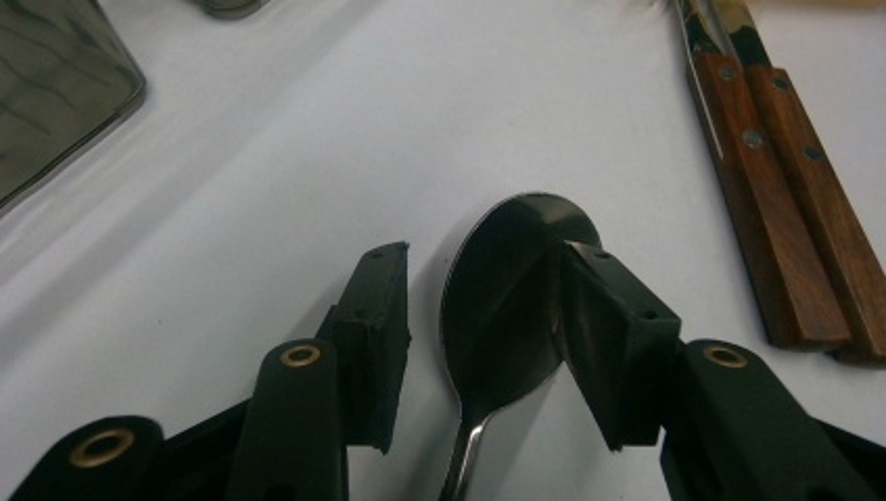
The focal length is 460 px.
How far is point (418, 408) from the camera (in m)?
0.102
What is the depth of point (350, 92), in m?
0.138
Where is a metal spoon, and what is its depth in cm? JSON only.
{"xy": [500, 312], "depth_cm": 9.2}
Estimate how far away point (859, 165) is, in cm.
14.8
